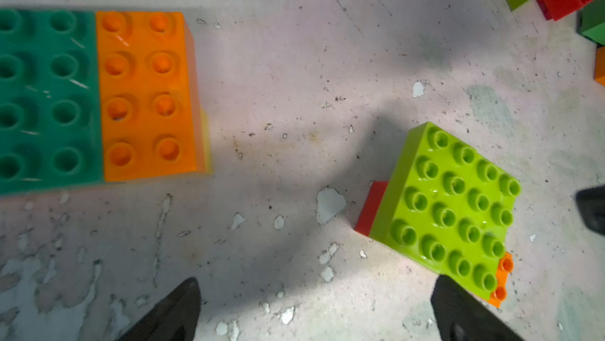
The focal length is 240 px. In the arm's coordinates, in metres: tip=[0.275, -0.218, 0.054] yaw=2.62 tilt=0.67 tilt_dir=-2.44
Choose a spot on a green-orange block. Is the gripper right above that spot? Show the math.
Green-orange block: pixel (91, 96)
Where the gripper would land: (297, 250)
Error right in the picture ~ -0.086 m
Error up in the picture ~ 0.066 m
Picture right, in the arm's axes = (cos(yaw), sin(yaw)) = (cos(2.62), sin(2.62)) = (-0.867, 0.498)
Picture up, in the arm's axes = (-sin(yaw), cos(yaw)) = (-0.498, -0.867)
Move = error right * picture right + error up * picture up = -0.086 * (-0.867, 0.498) + 0.066 * (-0.498, -0.867) = (0.042, -0.100) m
Goal = tip + move = (0.275, -0.218) + (0.042, -0.100) = (0.317, -0.318) m
Distance to move = sqrt(0.042**2 + (-0.100)**2) = 0.108 m
Lined up (within 0.02 m)? 0.108 >= 0.02, so no
